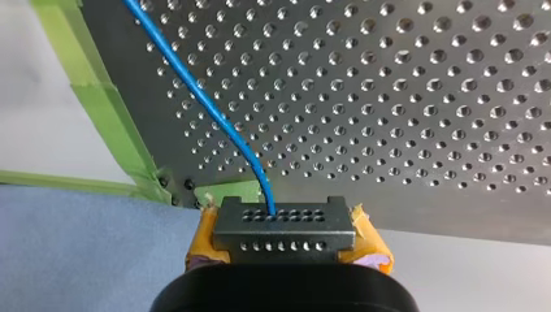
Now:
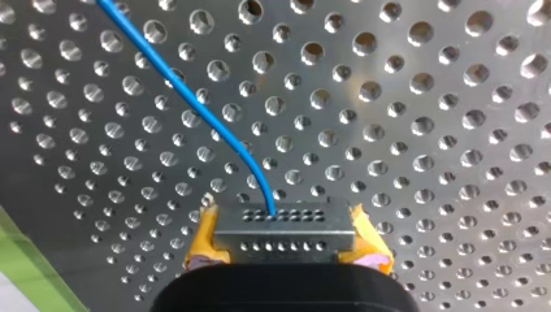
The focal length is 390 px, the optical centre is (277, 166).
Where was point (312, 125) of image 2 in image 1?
[359, 13]
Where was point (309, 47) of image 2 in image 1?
out of view
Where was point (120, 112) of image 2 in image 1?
out of view
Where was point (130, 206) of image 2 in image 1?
[203, 68]
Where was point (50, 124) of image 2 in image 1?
out of view
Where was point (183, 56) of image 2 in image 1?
out of view
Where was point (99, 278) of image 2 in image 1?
[166, 130]
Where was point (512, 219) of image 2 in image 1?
[499, 112]
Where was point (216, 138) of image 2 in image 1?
[281, 16]
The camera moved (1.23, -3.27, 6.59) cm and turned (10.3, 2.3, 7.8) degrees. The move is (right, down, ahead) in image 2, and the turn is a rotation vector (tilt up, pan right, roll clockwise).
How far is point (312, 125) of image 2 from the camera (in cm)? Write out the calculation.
Match in image 1: (359, 13)
Lens distortion: small
With the camera's turn undone = (359, 13) rotated by (-10.3, -2.3, -7.8) degrees = (323, 82)
Parallax in y = 82 - 125 = -43 px
Pixels from centre = 82 - 166 = -84 px
Depth = (focal length * move down - pixels from centre * move ahead) / parallax = (390 * (-3.27) - (-84) * 6.59) / (-43) = (-1275.3 - (-553.56)) / (-43) = -721.74 / (-43) = 16.8 cm
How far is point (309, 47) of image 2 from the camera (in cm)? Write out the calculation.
Match in image 1: out of view, so can't triangulate
Estimated depth ≈ 15.6 cm
